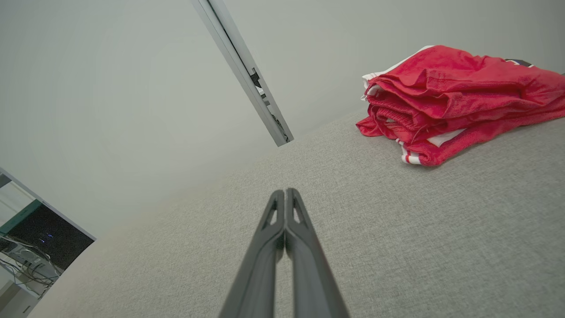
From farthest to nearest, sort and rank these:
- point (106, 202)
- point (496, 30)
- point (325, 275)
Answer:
point (106, 202), point (496, 30), point (325, 275)

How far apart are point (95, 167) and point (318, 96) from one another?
0.850 meters

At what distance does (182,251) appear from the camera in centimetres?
31.6

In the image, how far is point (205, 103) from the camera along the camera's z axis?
693 mm

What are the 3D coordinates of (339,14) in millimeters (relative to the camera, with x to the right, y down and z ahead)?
(156, -436, 577)

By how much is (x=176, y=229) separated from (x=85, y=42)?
64.1 cm

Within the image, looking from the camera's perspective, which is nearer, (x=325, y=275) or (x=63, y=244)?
(x=325, y=275)

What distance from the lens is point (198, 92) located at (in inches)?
26.64

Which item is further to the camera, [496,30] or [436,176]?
[496,30]

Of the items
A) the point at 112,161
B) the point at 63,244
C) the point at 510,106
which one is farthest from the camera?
the point at 63,244

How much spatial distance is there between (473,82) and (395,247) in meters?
0.169

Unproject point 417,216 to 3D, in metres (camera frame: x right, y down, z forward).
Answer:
(0.120, 0.036, 0.191)

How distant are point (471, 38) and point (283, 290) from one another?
33.43 inches

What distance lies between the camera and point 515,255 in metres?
0.139

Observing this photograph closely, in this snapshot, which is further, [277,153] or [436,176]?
[277,153]

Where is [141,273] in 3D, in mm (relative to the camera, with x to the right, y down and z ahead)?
(-213, 146, 326)

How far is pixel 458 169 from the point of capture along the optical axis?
207 mm

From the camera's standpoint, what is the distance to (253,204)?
0.318m

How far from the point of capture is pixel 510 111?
0.199m

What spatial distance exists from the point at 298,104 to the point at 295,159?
0.394 meters

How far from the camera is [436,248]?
16.6cm

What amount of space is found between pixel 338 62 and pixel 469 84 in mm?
512

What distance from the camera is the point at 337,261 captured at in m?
0.195
